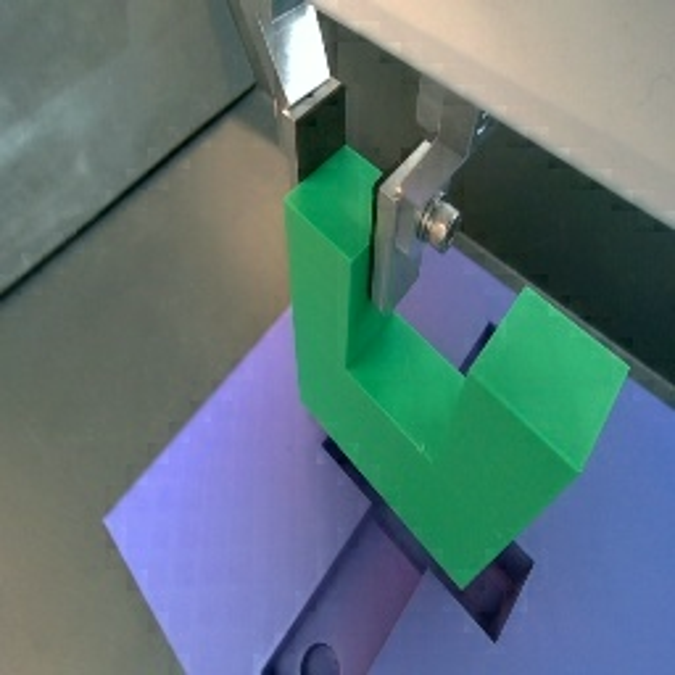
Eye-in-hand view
If I'm looking through this camera, how far away is the spot at (304, 307) in m?
0.162
I want to know how far the spot at (56, 122) is from the camera. Use m.
0.366
So how far away from us is the spot at (365, 352) in this picture in m?
0.166
What distance is the spot at (98, 85) from the camera at in m?
0.381
For this image, is the spot at (156, 344) less than 0.7 metres away from the camera? Write 1 for yes and 0 for no.
1
